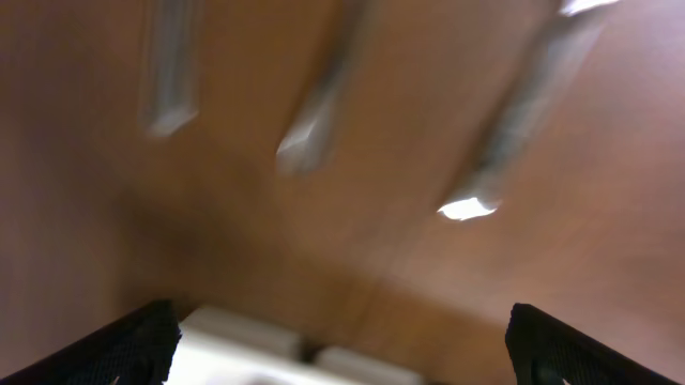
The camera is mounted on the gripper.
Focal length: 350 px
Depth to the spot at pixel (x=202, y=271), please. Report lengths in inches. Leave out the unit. 9.9
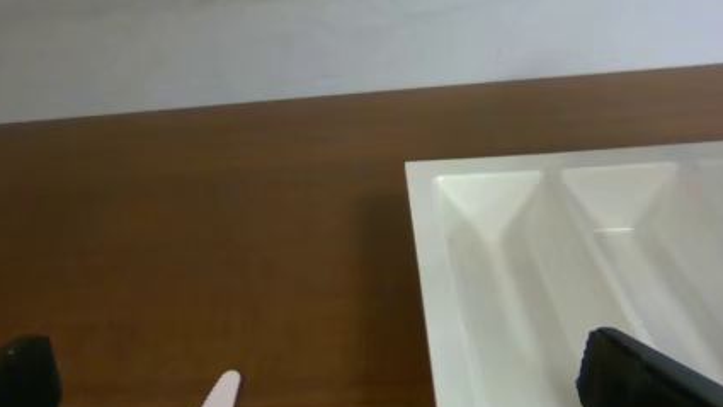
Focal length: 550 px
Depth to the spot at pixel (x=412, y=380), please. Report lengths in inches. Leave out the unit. 11.7
